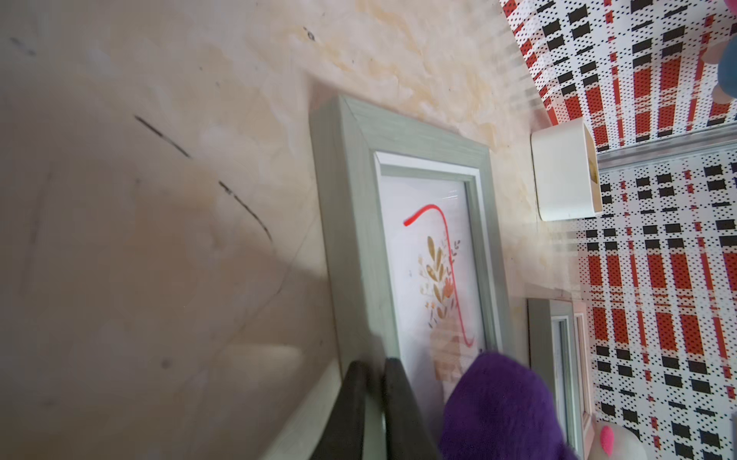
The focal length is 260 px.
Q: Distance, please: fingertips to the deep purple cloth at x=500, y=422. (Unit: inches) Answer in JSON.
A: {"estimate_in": 2.3}
